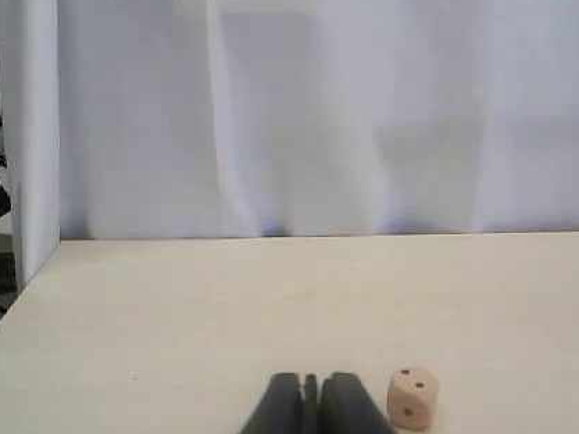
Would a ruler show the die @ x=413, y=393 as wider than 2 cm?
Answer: yes
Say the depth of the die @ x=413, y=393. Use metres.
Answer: 0.423 m
